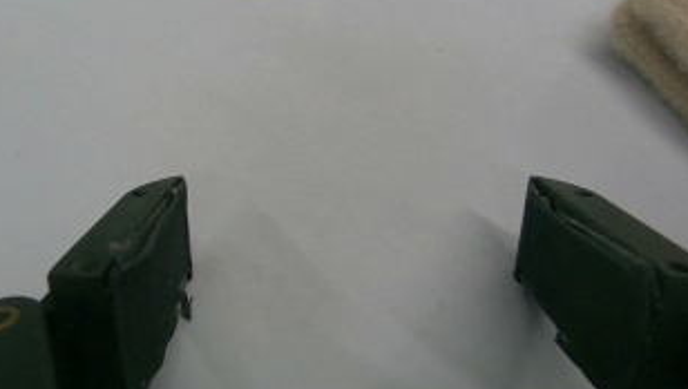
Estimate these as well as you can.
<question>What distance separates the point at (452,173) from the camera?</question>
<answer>12.3 cm</answer>
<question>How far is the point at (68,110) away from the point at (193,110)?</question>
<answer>3.4 cm</answer>
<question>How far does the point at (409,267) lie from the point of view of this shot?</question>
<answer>11.1 cm</answer>
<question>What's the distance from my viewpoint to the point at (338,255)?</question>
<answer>11.2 cm</answer>
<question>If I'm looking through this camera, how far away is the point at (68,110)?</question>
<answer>12.6 cm</answer>
